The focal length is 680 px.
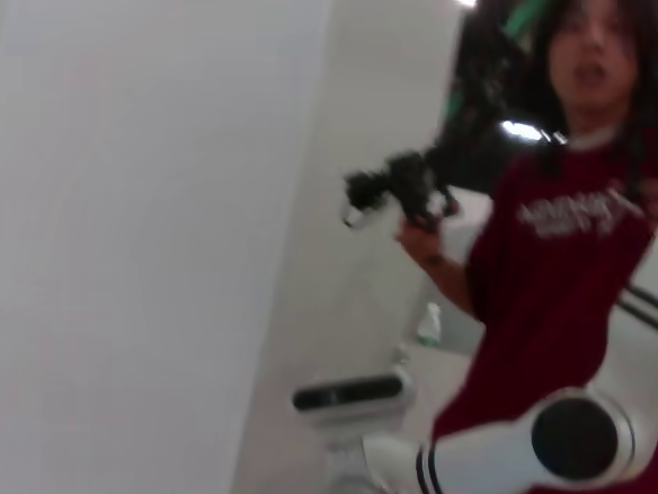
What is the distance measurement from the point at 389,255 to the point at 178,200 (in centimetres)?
113.2

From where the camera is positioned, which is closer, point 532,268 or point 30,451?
point 30,451

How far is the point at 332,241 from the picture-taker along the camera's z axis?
189.7 centimetres

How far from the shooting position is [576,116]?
1118mm

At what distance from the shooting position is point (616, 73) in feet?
3.455

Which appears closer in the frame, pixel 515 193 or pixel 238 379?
pixel 238 379

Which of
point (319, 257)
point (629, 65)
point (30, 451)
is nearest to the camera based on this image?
point (30, 451)

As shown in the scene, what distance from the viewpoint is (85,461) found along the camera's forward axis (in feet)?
2.696

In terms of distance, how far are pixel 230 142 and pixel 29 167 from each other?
244 millimetres

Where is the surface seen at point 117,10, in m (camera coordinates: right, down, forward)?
(-0.264, -0.295, 0.866)

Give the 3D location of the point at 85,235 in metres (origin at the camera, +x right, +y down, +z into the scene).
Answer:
(-0.299, -0.014, 0.844)

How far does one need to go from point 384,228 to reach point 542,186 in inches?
33.08

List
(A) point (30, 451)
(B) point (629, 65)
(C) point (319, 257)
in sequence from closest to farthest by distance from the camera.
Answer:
(A) point (30, 451)
(B) point (629, 65)
(C) point (319, 257)

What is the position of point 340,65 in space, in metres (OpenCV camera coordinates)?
(0.032, -0.497, 1.897)

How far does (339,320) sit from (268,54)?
108.7cm

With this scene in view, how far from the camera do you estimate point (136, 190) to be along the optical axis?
33.94 inches

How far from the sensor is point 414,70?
1.948 m

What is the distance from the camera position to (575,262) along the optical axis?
3.438ft

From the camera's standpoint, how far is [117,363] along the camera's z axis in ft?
2.760

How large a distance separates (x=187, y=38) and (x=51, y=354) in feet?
1.406

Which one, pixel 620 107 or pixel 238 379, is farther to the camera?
pixel 620 107

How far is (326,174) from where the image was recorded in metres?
1.893

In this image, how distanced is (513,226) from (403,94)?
89.3cm
